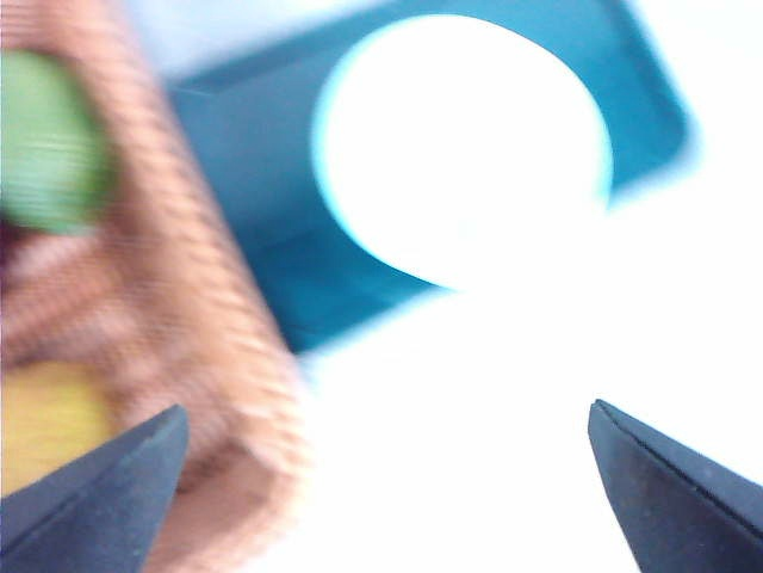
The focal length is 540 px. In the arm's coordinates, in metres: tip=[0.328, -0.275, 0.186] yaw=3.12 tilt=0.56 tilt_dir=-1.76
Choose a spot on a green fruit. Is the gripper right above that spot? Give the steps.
Green fruit: at (56, 158)
Spot straight below the gripper: (361, 404)
Offset right in the picture ≈ -0.126 m
Offset up in the picture ≈ 0.100 m
Picture right, in the arm's axes = (cos(yaw), sin(yaw)) = (cos(3.12), sin(3.12)) = (-1.000, 0.022)
Picture up, in the arm's axes = (-sin(yaw), cos(yaw)) = (-0.022, -1.000)
Move = offset right * picture right + offset up * picture up = -0.126 * (-1.000, 0.022) + 0.100 * (-0.022, -1.000) = (0.124, -0.103) m
Goal = tip + move = (0.328, -0.275) + (0.124, -0.103) = (0.452, -0.378) m
Length of the move = sqrt(0.124^2 + (-0.103)^2) = 0.161 m
Lined up (within 0.02 m)? 0.161 >= 0.02, so no
